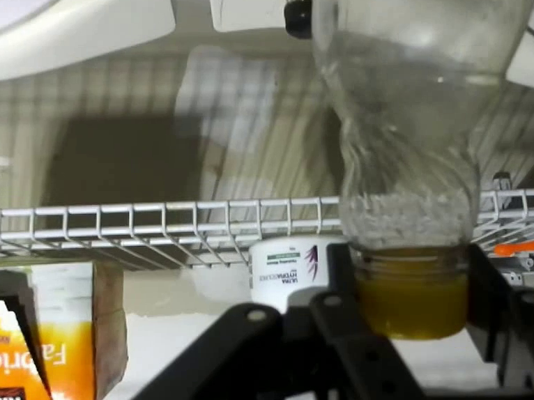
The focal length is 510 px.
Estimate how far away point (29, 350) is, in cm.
42.0
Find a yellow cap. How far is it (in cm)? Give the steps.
Pixel: (413, 298)
Opposite edges: (410, 248), (412, 339)
Size in pixels = sqrt((412 - 410)^2 + (339 - 248)^2) = 91 px
Actual size ≈ 2.7 cm
Distance = focal length * actual size / size in pixels = 510 * 2.7 / 91 = 15.1 cm
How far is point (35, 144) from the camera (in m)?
0.711
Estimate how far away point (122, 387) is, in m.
0.693
